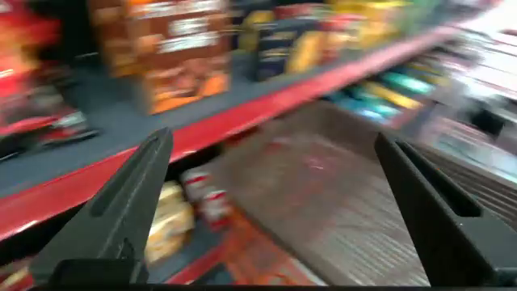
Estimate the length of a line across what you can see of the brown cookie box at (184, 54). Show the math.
Physical size ≈ 15.3 cm
Edges: (137, 57), (228, 52)
Size in the image = sqrt((228 - 137)^2 + (57 - 52)^2) = 91 px
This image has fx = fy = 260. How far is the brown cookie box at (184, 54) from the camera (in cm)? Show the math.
Distance from the camera = focal length * physical size / size in the image = 260 * 15.3 / 91 = 43.7 cm
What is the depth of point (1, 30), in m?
0.294
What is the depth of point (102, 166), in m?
0.359
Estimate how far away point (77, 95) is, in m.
0.468
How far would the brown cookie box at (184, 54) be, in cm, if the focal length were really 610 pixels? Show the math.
Distance from the camera = focal length * physical size / size in the image = 610 * 15.3 / 91 = 102.6 cm
